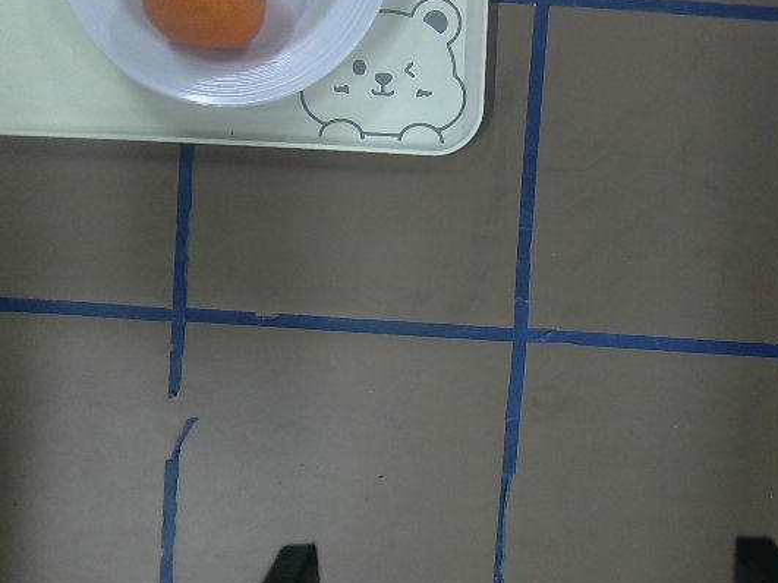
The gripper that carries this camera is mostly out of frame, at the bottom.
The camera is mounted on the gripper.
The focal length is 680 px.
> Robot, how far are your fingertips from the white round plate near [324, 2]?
42 cm
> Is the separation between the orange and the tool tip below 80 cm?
yep
